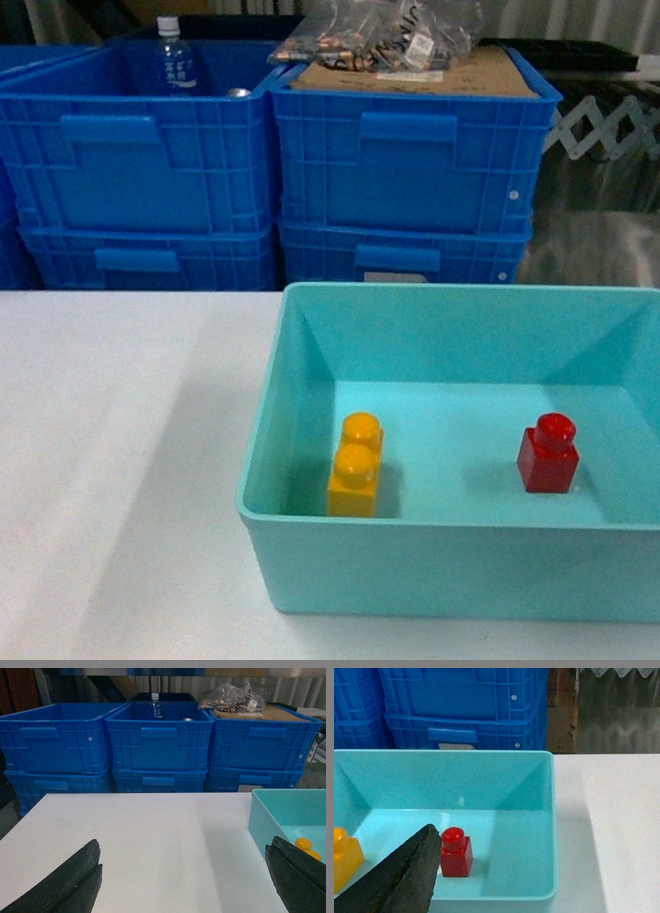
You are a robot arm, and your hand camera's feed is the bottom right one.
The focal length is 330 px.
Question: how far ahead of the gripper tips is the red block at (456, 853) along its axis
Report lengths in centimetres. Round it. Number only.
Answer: 19

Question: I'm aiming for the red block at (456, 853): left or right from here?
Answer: left

